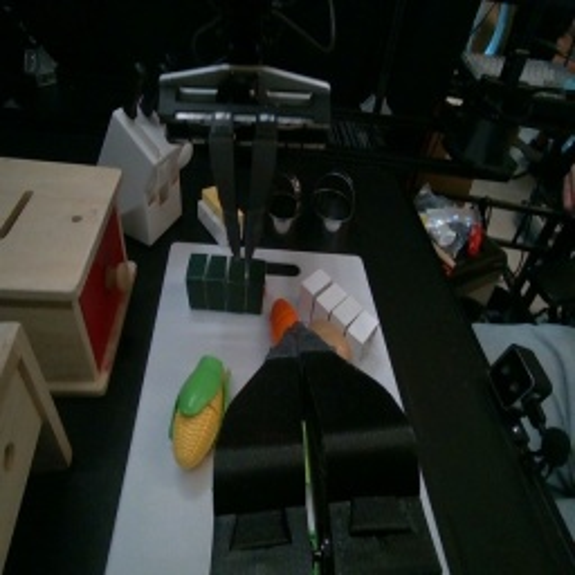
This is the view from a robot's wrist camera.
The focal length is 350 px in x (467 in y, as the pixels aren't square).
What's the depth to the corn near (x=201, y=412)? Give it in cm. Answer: Close to 29.5cm.
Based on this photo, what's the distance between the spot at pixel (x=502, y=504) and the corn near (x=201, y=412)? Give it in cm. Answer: About 28.3cm, straight-line.
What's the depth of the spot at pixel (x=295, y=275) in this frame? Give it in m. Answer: It's roughly 0.460m from the lens.
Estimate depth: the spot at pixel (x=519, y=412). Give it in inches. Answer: That's 14.4in.
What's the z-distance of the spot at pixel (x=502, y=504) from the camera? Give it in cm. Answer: Approximately 32.4cm.
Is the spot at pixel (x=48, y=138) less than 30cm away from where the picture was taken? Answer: No
